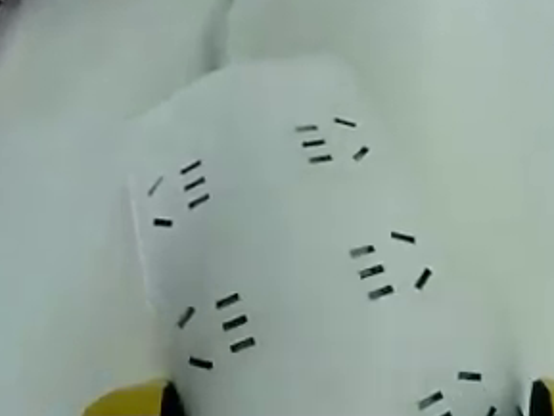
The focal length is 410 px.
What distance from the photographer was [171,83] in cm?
18.8

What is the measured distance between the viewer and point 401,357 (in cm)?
14.3

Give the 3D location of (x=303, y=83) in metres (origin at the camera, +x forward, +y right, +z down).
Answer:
(0.216, 0.013, -0.068)

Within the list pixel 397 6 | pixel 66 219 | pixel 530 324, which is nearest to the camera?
pixel 530 324

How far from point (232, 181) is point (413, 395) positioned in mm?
122

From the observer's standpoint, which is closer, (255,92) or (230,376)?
(230,376)

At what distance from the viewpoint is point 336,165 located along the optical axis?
18.9 cm

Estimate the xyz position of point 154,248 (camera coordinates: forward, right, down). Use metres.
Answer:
(0.189, -0.059, 0.019)

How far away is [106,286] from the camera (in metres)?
0.147

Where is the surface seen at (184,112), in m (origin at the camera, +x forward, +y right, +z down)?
(0.213, -0.051, -0.051)

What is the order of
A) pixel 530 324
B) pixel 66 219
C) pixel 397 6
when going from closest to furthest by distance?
pixel 530 324 → pixel 66 219 → pixel 397 6

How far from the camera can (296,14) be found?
7.98 inches

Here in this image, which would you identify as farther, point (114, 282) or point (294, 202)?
point (294, 202)

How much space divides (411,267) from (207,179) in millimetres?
103

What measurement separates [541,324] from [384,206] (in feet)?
0.284

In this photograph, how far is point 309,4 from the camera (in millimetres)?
206

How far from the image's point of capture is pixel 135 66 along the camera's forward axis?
199mm

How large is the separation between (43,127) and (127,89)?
0.173ft

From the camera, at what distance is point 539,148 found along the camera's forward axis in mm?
151

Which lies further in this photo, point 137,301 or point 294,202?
point 294,202

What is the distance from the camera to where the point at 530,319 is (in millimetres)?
122

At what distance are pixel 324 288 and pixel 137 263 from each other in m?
0.079

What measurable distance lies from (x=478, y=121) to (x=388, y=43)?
0.062 metres
